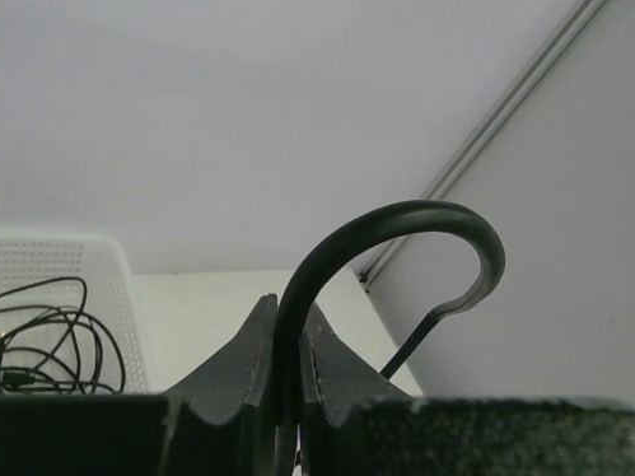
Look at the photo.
the spot at pixel 215,285 depth value (mm) ... 880
camera range to the spot at pixel 556,311 (mm) ... 813
lens-to-spot at pixel 285,269 distance (mm) ... 998
range to the spot at pixel 23,158 (mm) ... 571
more distant: the spot at pixel 327,259 or the spot at pixel 313,214 ... spot at pixel 313,214
the spot at pixel 190,306 depth value (mm) ... 821
